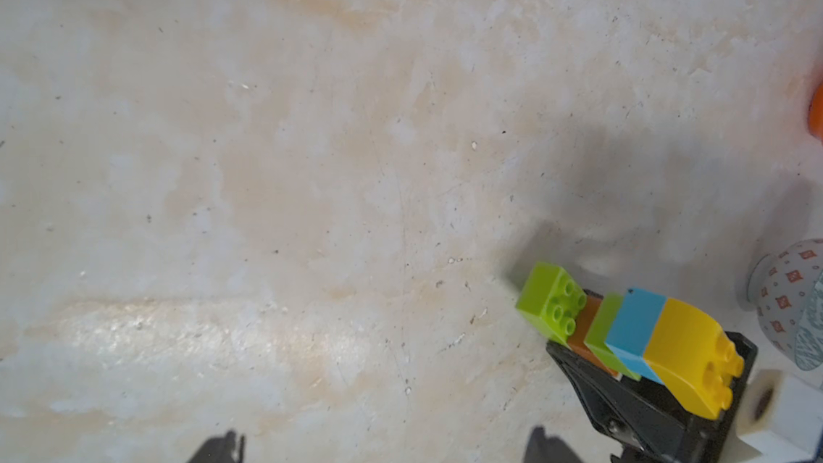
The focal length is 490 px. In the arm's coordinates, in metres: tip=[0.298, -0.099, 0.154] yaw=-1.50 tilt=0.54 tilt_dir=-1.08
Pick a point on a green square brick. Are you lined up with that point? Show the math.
Green square brick: pixel (553, 298)
Going straight down, the gripper lands at: (214, 218)
Error right in the picture ≈ 0.185 m
Error up in the picture ≈ -0.068 m
Picture right, in the arm's axes = (cos(yaw), sin(yaw)) = (cos(-1.50), sin(-1.50)) = (0.071, -0.997)
Picture up, in the arm's axes = (-sin(yaw), cos(yaw)) = (0.997, 0.071)
Move = error right * picture right + error up * picture up = 0.185 * (0.071, -0.997) + (-0.068) * (0.997, 0.071) = (-0.055, -0.189) m
Target = tip + move = (0.298, -0.099) + (-0.055, -0.189) = (0.243, -0.288) m
Length of the move = sqrt((-0.055)^2 + (-0.189)^2) = 0.197 m
Lined up (within 0.02 m)? 0.197 >= 0.02, so no
